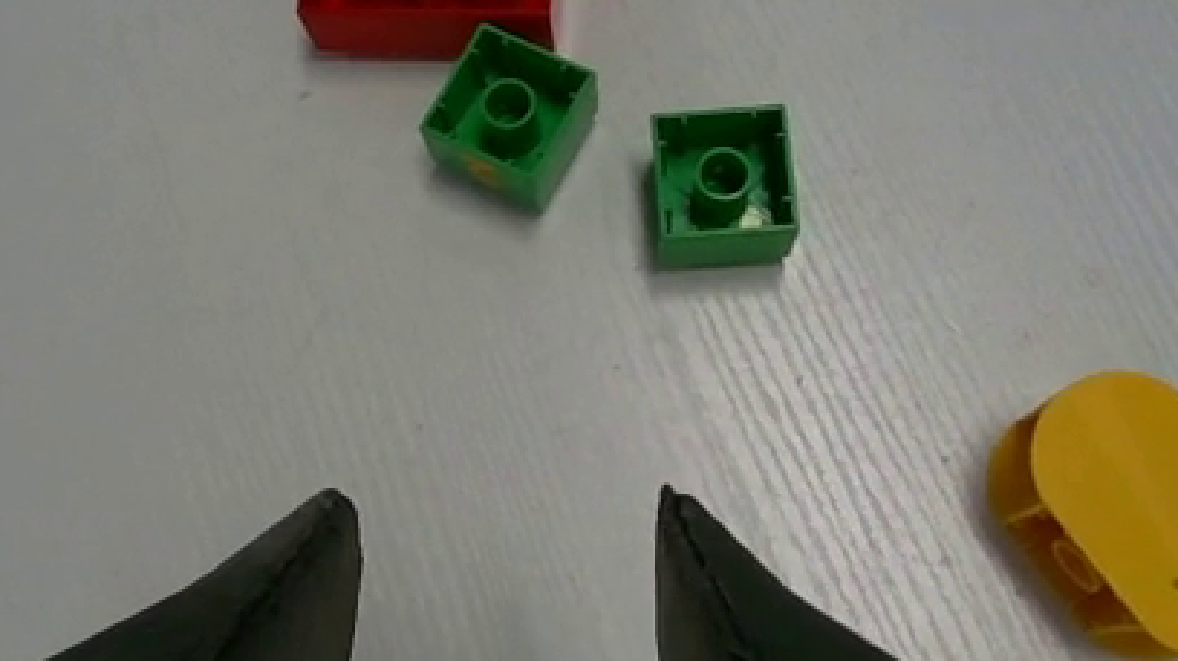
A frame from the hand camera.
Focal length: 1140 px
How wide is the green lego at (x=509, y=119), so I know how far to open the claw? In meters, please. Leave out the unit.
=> 0.034
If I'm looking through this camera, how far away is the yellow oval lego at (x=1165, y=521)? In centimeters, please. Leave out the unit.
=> 22.7
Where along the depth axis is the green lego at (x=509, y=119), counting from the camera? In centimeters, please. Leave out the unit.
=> 28.3
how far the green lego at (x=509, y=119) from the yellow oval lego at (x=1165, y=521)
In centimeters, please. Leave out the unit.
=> 17.4
